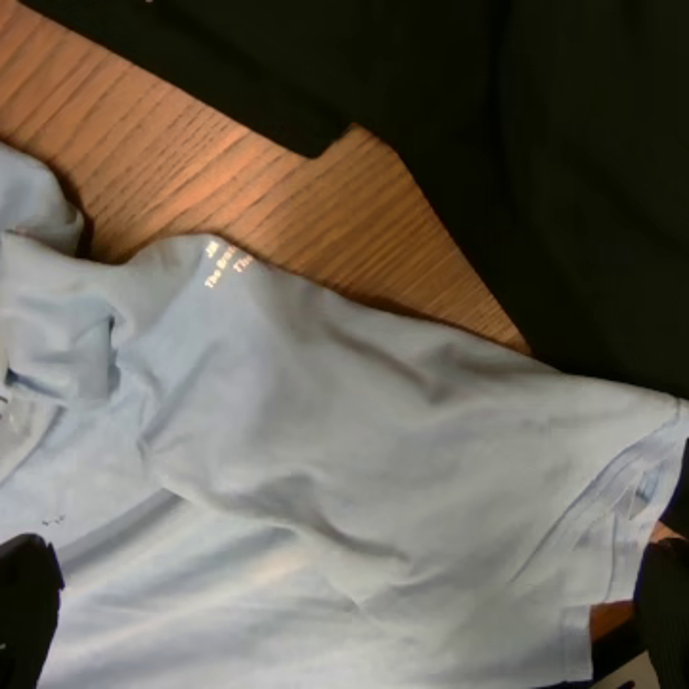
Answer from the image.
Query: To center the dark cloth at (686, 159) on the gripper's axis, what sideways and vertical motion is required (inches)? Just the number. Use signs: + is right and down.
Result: (6.5, -1.1)
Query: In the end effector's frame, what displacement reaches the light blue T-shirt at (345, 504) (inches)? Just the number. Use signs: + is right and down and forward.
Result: (-0.1, 6.2, 8.2)
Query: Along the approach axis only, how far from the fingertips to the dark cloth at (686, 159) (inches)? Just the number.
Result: 9.5
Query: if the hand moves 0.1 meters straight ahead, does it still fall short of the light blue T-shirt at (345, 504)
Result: Yes.
